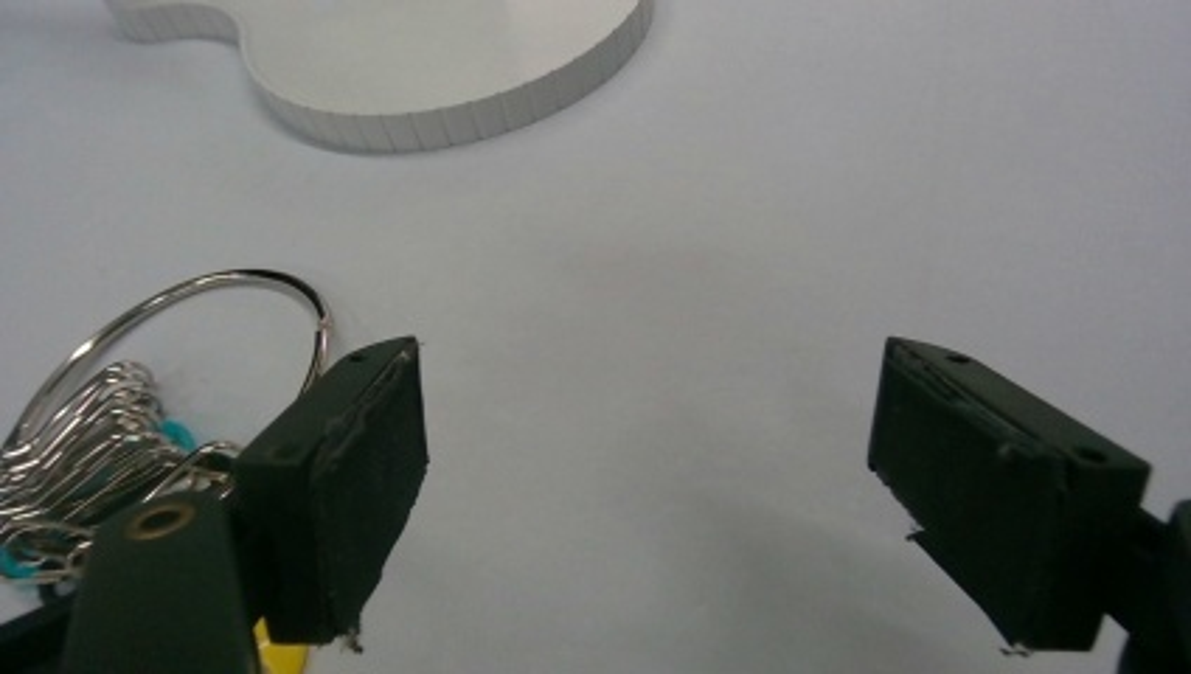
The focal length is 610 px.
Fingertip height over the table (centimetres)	4.2
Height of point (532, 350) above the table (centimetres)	0.0
